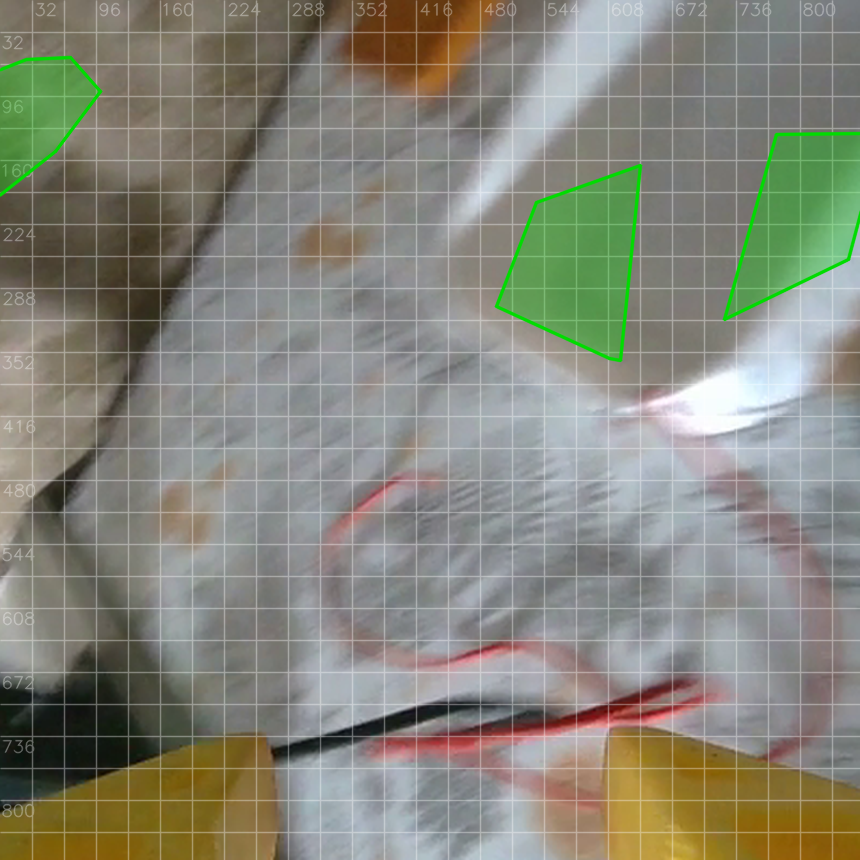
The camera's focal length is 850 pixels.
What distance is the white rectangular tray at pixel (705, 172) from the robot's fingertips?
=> About 12.9 inches
